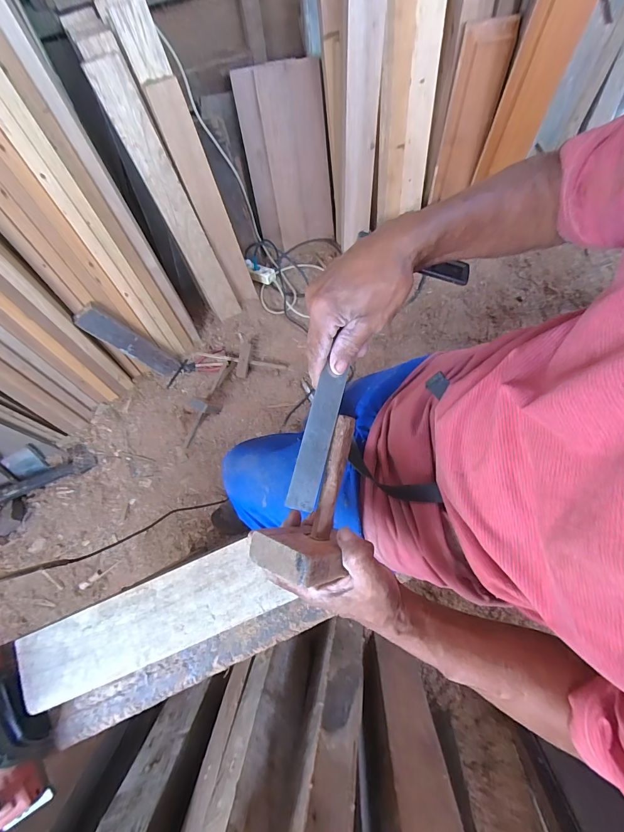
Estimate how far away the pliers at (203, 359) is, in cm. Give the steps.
Edges: (183, 365), (229, 359)
Physical size parallel to the image plane ≈ 18.0 cm
Size in pixels = √((229 - 183)² + (365 - 359)²) = 46 px
Focal length ≈ 360 px
Distance from the camera = focal length · physical size / size in pixels = 360 · 18.0 / 46 = 140.9 cm
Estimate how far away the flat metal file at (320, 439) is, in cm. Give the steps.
Edges: (333, 374), (298, 512)
Physical size parallel to the image plane ≈ 13.8 cm
Size in pixels = √((333 - 298)² + (512 - 374)²) = 142 px
Distance from the camera = focal length · physical size / size in pixels = 360 · 13.8 / 142 = 35.0 cm
